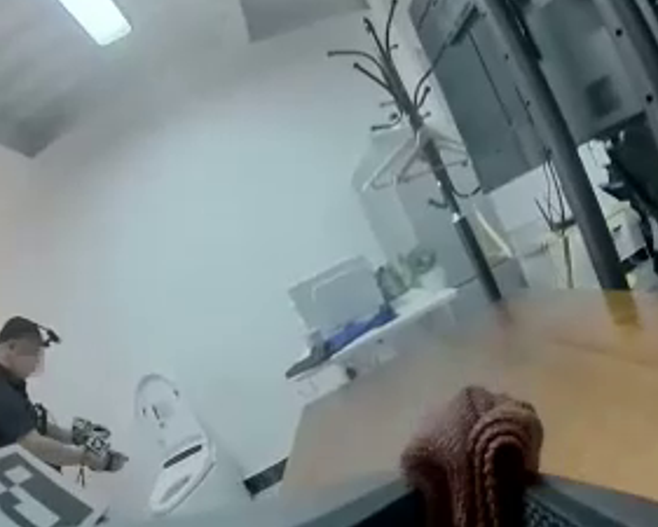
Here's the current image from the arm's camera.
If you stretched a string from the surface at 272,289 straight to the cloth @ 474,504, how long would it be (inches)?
I'd say 89.8 in.
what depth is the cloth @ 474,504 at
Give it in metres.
Looks like 0.079 m.
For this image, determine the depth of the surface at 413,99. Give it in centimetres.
Depth: 111.3 cm.
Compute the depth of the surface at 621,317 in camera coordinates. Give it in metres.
Close to 0.349 m.
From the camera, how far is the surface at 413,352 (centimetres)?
Approximately 73.9 cm.
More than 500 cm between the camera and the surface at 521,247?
no
